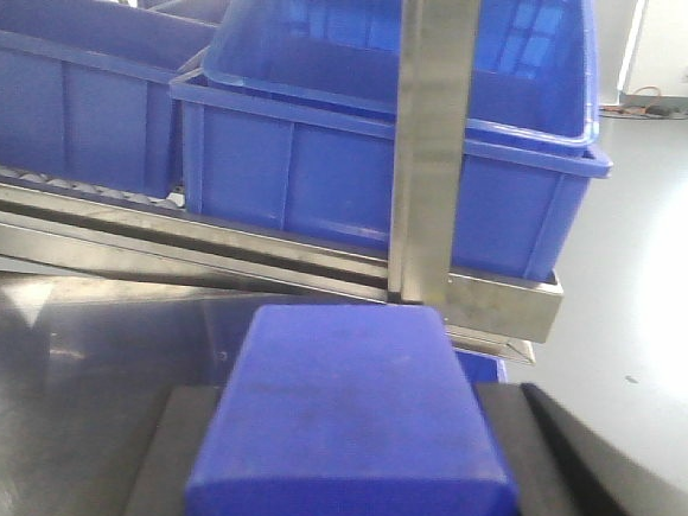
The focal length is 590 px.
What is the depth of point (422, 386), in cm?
9.4
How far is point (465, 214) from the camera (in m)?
0.651
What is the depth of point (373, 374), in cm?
9.7
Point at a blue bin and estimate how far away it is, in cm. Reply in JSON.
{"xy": [68, 77], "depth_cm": 69.4}
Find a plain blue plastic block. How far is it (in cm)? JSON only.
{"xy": [350, 453], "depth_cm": 7.8}
